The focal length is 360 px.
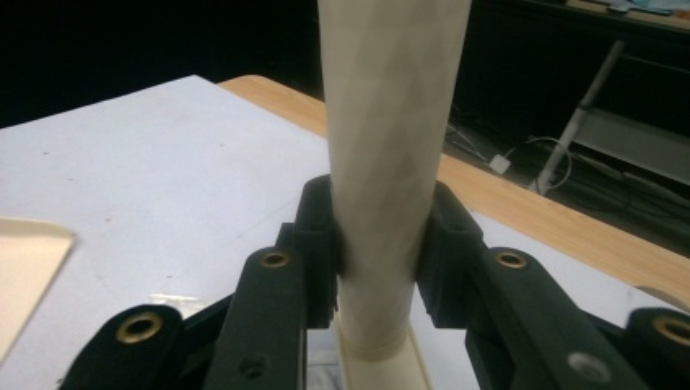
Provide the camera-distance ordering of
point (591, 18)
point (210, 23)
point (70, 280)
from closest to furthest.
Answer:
point (70, 280), point (591, 18), point (210, 23)

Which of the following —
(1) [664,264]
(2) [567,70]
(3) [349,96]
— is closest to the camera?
(3) [349,96]

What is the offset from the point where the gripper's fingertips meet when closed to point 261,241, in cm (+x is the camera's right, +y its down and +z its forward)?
(-6.9, 2.7, 14.2)

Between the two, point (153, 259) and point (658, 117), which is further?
point (658, 117)

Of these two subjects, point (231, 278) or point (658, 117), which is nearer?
point (231, 278)

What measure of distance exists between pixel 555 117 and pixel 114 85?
1534mm

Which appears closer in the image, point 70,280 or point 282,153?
point 70,280

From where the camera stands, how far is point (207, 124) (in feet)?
1.238

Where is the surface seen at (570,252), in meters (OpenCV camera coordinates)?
(0.192, 0.049, 0.298)

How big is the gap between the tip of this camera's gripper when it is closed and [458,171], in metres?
0.294

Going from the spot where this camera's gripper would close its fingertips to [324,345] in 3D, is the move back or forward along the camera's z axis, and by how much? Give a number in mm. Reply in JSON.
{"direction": "forward", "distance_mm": 85}

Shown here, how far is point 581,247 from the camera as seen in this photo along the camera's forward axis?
0.305 m

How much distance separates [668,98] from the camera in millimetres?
1146

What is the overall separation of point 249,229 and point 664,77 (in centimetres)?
145.5

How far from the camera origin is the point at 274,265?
0.229ft

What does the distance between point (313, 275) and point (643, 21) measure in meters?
0.990

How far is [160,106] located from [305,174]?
205 millimetres

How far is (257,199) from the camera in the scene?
0.952 ft

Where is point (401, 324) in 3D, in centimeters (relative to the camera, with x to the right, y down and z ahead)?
(1.8, 4.1, 11.2)

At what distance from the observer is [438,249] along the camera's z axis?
79 millimetres

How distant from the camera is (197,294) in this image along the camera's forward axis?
216mm

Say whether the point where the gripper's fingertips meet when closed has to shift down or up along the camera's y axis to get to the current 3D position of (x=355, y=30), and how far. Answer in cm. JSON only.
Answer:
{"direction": "up", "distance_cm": 3.3}

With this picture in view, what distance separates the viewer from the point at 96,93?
90.7 cm

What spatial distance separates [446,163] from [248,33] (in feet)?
3.491

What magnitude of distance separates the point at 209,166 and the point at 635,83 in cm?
144.0

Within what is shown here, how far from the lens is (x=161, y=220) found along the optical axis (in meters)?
0.262

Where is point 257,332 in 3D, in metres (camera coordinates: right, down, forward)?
(-0.013, 0.021, 0.053)
